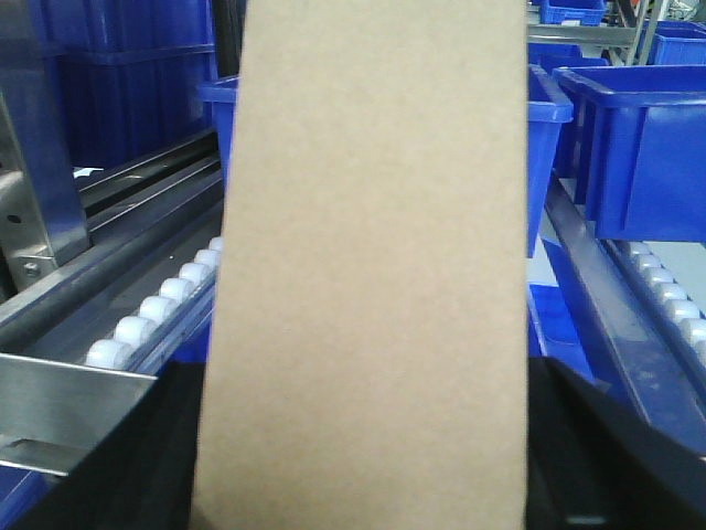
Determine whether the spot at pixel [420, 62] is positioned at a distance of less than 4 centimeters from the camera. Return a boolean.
false

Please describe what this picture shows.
A large, plain tan object fills the centre of the view, in front of metal rails with rows of white rollers and several blue plastic bins.

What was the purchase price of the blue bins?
The price of the bins cannot be determined from the photo.

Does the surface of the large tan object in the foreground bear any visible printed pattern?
No, its surface appears plain, without any visible printed pattern.

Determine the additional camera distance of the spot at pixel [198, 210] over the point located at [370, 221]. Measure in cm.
roughly 61.0 centimeters

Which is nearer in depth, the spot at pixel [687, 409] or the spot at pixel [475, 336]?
the spot at pixel [475, 336]

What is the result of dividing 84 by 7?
Dividing 84 by 7 gives 12.

